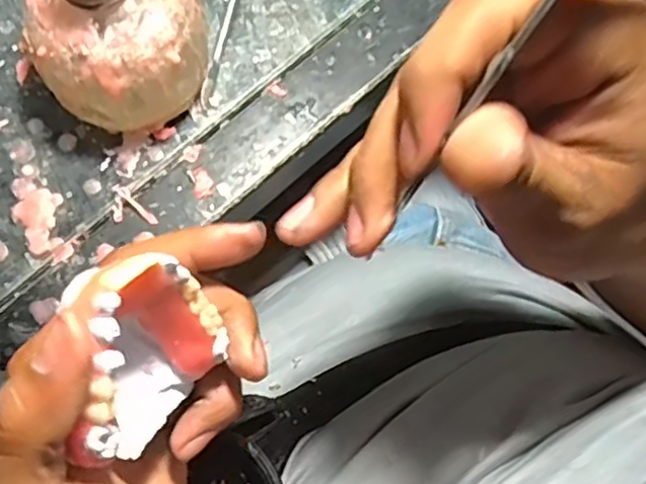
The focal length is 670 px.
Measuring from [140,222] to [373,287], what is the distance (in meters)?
0.129

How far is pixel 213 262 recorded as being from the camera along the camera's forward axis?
0.235 metres

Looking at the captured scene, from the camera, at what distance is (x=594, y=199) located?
20.0cm

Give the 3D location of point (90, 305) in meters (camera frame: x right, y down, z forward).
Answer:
(-0.066, 0.018, 0.185)

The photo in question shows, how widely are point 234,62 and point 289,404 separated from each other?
0.166 meters

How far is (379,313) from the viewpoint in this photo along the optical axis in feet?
1.137

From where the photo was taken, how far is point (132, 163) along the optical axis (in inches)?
12.00

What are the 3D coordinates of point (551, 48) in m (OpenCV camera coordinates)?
(0.060, -0.052, 0.191)

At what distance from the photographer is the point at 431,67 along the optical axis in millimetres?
182

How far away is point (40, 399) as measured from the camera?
0.549ft

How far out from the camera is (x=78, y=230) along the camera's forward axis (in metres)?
0.295

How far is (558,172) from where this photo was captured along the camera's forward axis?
0.197m

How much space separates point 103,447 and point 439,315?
199mm

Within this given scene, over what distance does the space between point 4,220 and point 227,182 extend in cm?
10.1

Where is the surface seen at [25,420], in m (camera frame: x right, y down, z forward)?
(-0.077, 0.047, 0.166)

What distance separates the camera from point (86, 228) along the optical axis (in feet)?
0.973
